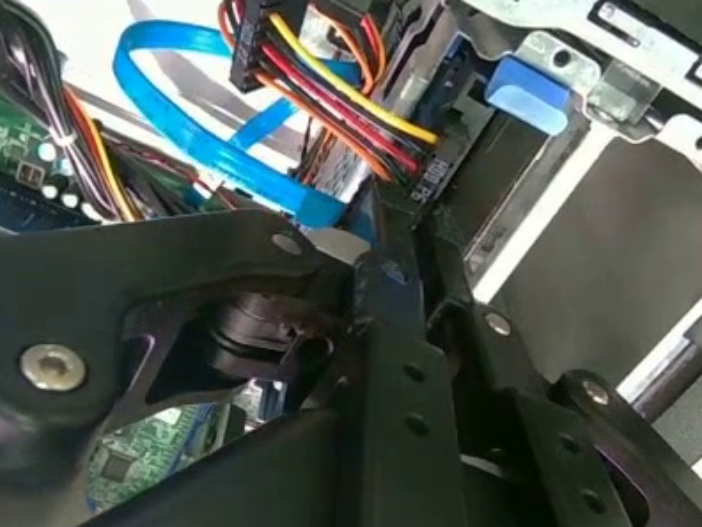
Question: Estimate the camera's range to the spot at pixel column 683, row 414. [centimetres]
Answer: 16.3

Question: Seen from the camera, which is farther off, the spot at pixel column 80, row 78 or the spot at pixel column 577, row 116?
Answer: spot at pixel column 80, row 78

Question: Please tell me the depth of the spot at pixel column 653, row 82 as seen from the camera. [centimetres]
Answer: 14.0

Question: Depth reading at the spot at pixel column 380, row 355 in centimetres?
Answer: 9.4

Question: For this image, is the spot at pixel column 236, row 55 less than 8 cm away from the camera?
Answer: No.

